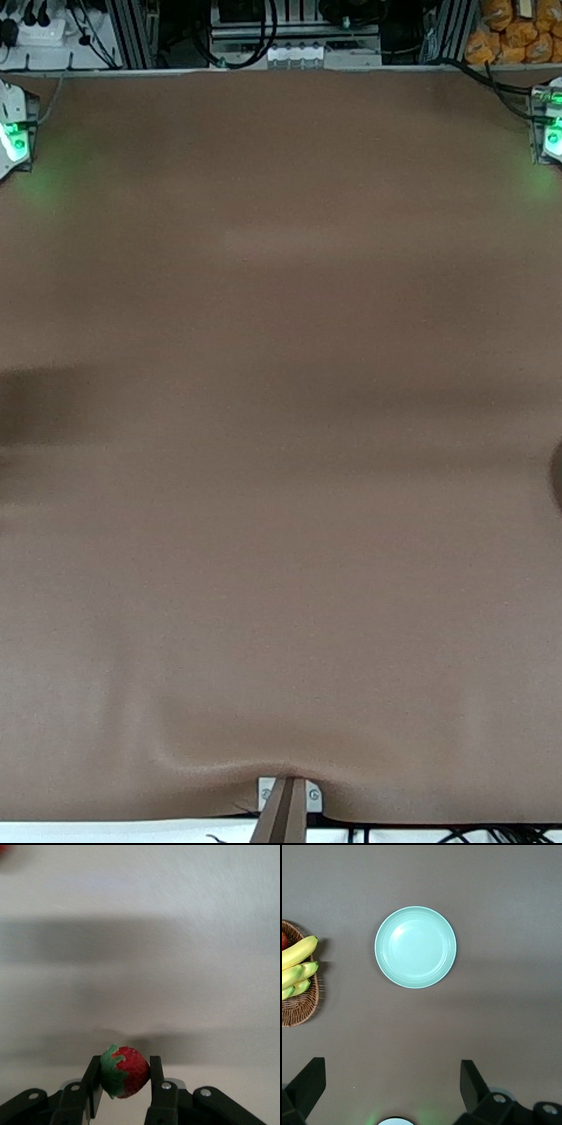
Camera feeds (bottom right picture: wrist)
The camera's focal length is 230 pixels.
up-down alignment to the plate at (415, 947), tool frame: up: 0.122 metres
the plate at (415, 947) left/right of gripper: right
tool tip to the plate at (415, 947) along axis: 0.424 metres
